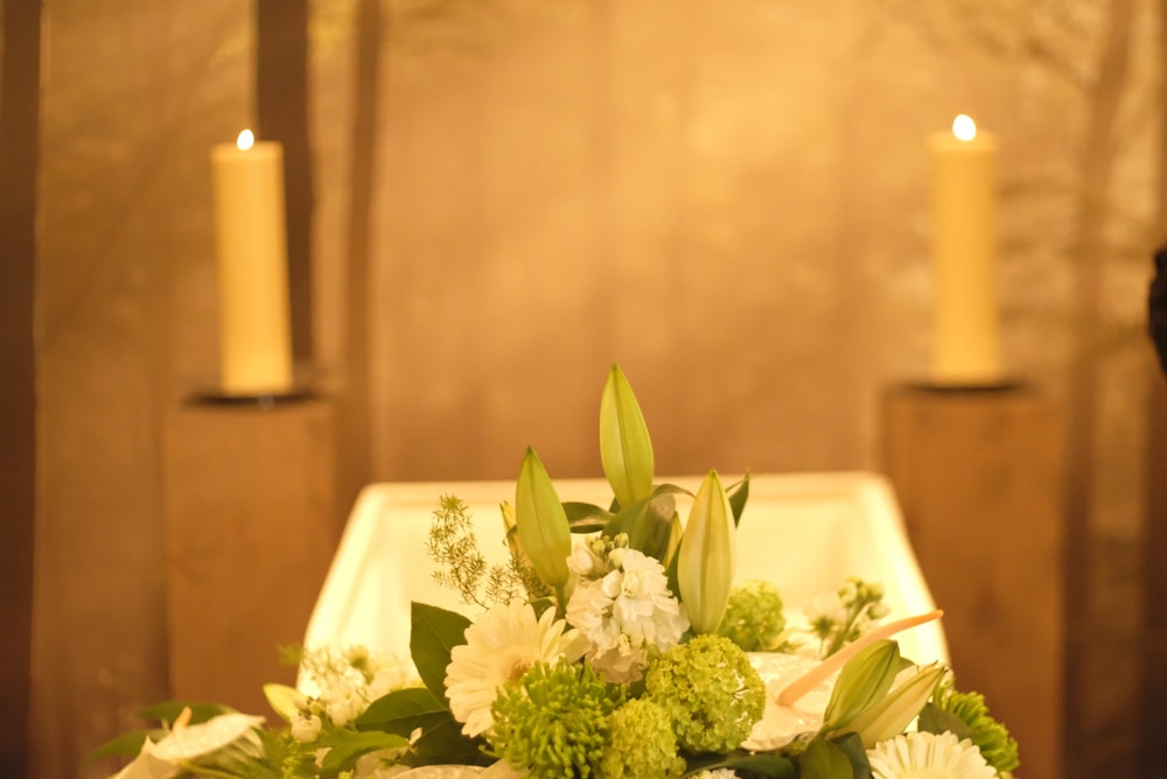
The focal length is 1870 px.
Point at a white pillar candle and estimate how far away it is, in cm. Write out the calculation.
Location: (965, 257)
Edges: (963, 114), (968, 383)
Size in pixels = √((968 - 963)² + (383 - 114)²) = 269 px
True size ≈ 35.9 cm
Distance from the camera = focal length × true size / size in pixels = 1870 × 35.9 / 269 = 249.6 cm
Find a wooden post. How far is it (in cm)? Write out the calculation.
Location: (246, 540)
Edges: (223, 701), (265, 407)
Size in pixels = √((265 - 223)² + (701 - 407)²) = 297 px
True size ≈ 40.2 cm
Distance from the camera = focal length × true size / size in pixels = 1870 × 40.2 / 297 = 253.1 cm
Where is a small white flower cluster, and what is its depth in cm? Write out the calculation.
Location: (622, 609)
Edges: (602, 549), (643, 672)
Size in pixels = √((643 - 602)² + (672 - 549)²) = 130 px
True size ≈ 8.4 cm
Distance from the camera = focal length × true size / size in pixels = 1870 × 8.4 / 130 = 120.8 cm
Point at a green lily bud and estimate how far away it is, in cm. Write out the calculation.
Location: (707, 556)
Edges: (701, 632), (712, 471)
Size in pixels = √((712 - 701)² + (632 - 471)²) = 161 px
True size ≈ 10.7 cm
Distance from the camera = focal length × true size / size in pixels = 1870 × 10.7 / 161 = 124.3 cm
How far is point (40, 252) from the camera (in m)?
2.968
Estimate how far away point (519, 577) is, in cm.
128.6
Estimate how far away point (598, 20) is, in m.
2.942
